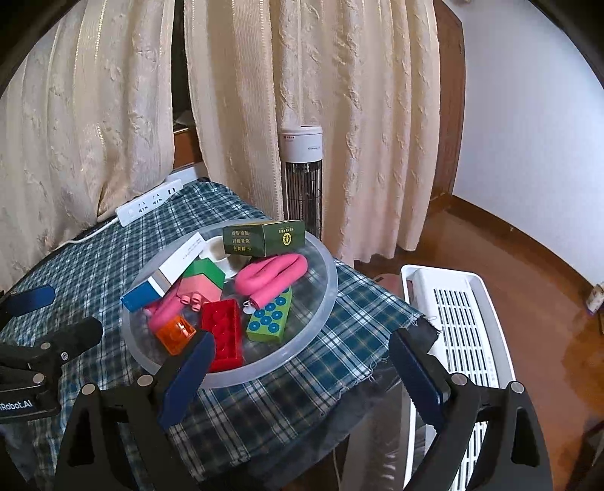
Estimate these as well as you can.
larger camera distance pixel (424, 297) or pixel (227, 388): Pixel (424, 297)
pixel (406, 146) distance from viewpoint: 91.8 centimeters
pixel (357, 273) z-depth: 26.0 centimeters
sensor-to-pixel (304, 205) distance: 71.0 centimeters
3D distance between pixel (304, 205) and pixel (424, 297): 46.0 centimeters
